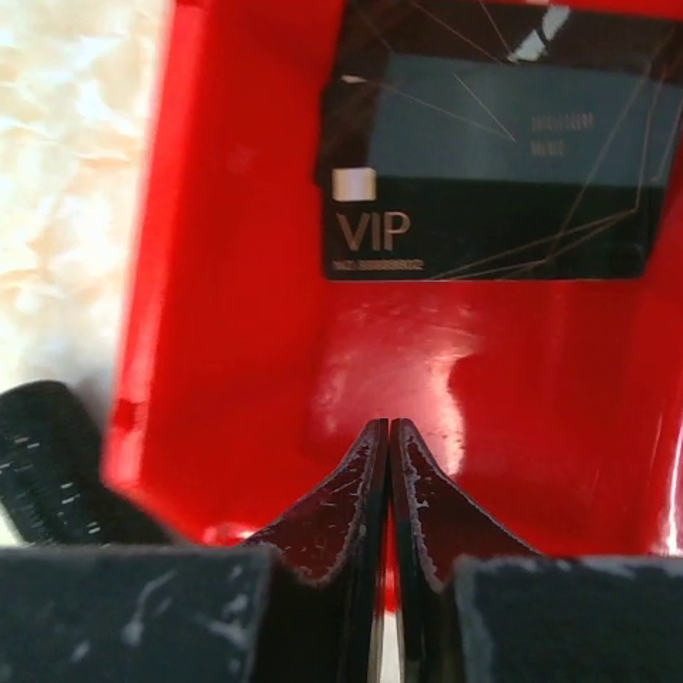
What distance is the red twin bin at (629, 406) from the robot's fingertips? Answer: roughly 0.066 meters
